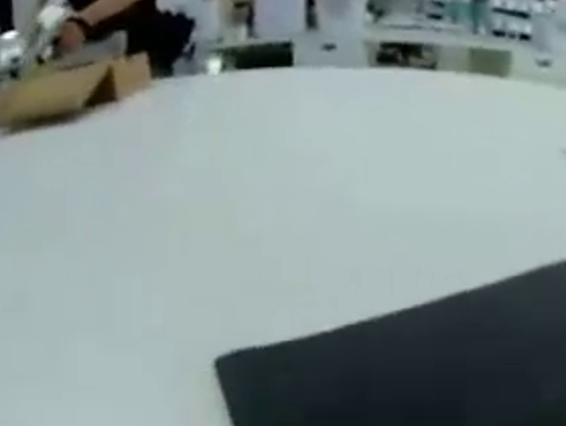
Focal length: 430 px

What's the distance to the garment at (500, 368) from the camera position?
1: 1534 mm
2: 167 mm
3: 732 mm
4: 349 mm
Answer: 2
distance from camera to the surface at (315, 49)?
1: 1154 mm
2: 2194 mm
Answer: 2
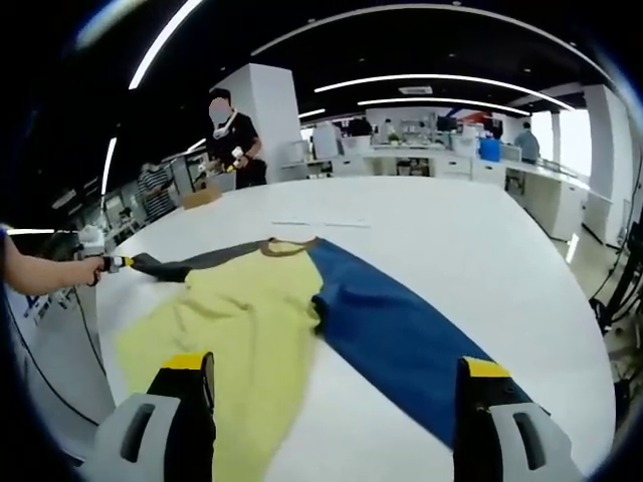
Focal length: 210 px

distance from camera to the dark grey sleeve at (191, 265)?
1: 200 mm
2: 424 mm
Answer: 2
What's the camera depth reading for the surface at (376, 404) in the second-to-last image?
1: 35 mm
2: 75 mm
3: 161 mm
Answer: 3
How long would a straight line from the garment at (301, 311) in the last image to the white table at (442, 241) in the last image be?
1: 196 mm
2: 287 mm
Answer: 2
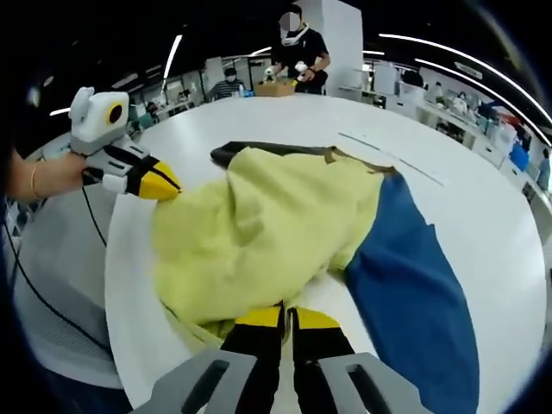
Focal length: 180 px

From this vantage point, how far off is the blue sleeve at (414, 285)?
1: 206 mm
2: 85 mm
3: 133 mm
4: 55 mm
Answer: 3
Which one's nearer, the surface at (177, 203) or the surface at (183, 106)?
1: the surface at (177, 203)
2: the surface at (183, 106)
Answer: 1
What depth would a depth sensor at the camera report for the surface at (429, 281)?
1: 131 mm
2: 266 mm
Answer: 1
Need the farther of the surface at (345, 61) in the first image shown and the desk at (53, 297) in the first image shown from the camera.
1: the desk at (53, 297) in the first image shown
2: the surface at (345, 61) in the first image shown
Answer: 2
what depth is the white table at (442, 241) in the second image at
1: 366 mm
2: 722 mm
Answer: 1
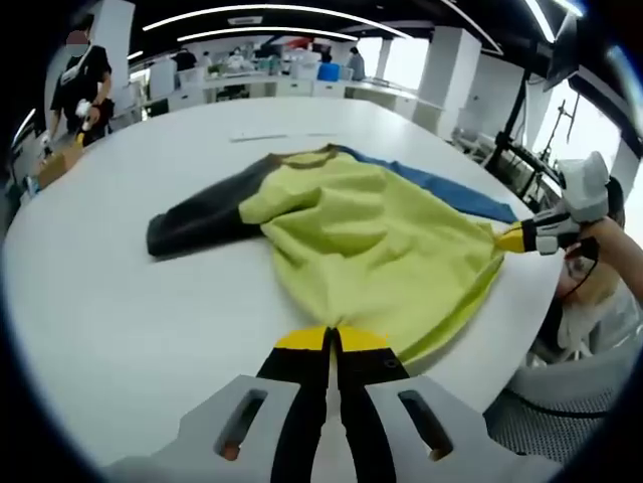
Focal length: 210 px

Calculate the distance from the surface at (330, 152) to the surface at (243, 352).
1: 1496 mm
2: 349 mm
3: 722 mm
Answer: 2
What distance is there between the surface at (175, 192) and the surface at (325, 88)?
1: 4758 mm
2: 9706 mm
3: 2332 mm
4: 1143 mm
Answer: 3
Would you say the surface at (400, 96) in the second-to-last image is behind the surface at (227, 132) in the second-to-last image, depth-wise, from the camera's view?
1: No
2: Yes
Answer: 2
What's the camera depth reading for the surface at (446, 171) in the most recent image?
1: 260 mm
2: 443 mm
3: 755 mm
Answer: 2
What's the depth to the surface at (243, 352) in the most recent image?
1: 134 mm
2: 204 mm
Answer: 1
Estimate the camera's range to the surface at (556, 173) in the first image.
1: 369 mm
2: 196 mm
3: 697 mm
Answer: 1
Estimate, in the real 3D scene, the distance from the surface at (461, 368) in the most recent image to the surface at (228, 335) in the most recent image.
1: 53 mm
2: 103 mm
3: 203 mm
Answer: 3
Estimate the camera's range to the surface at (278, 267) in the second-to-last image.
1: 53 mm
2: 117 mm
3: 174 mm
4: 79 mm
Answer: 2
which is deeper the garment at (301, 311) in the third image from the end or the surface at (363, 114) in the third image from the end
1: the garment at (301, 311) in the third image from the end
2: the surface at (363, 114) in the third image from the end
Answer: 2
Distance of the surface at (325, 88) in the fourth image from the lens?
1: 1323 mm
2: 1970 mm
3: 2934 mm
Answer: 2
